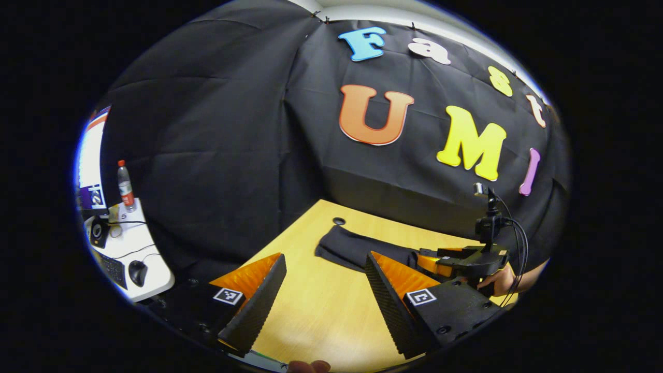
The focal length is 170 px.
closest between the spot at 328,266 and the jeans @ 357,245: the spot at 328,266
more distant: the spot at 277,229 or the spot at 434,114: the spot at 277,229
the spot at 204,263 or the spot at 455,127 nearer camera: the spot at 455,127
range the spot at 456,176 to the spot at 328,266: 637 millimetres
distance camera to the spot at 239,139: 583 millimetres
